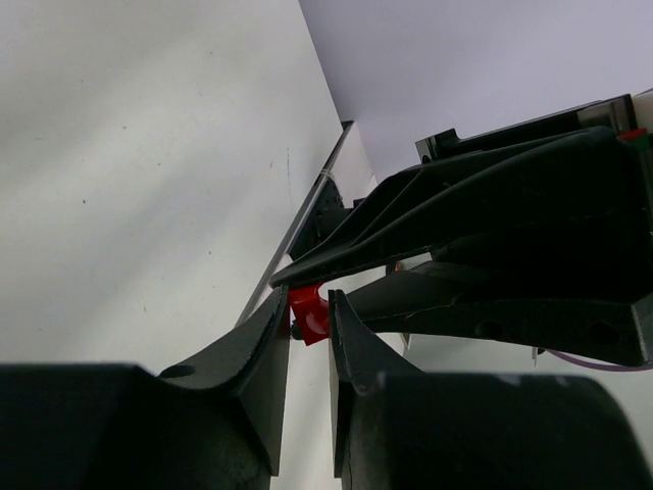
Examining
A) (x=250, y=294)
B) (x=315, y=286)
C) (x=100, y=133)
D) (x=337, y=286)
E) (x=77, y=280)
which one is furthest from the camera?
(x=337, y=286)

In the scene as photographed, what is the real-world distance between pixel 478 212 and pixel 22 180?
11.73 inches

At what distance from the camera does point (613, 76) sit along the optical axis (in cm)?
62.5

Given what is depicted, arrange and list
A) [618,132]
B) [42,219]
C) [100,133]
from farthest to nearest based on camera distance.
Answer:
[100,133] > [42,219] > [618,132]

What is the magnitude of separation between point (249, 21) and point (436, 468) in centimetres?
59.1

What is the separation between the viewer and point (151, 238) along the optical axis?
0.36 meters

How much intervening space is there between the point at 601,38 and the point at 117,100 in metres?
0.67

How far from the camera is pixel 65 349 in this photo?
29.2cm

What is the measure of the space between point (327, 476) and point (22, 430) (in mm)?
741

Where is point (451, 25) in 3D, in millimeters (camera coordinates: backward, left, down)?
(-644, -206, -362)

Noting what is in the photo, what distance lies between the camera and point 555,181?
0.10 meters

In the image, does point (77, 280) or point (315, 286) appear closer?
point (315, 286)

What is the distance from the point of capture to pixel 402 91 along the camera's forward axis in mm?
747

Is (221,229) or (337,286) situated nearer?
(221,229)

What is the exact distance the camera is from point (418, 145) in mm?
179

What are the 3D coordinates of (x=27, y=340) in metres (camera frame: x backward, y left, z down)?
(-0.269, 0.203, 0.063)

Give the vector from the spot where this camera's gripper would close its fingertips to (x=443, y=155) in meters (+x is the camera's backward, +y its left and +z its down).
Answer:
(-0.024, -0.057, -0.058)

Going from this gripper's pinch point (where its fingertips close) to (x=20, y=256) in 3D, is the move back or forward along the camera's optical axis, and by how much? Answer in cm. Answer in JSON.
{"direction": "forward", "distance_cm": 11.9}

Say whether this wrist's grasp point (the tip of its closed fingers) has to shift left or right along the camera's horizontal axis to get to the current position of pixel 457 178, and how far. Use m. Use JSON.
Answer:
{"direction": "right", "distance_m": 0.055}

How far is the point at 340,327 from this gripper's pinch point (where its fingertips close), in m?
0.05

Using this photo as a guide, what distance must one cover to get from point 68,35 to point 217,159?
17.9cm

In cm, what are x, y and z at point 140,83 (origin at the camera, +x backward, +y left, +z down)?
(-36.2, 16.9, -15.0)

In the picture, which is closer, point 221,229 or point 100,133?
point 100,133

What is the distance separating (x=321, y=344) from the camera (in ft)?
2.25

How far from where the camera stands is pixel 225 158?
0.47m

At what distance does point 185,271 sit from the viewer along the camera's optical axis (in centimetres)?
40.1

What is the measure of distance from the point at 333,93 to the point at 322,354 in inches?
19.73
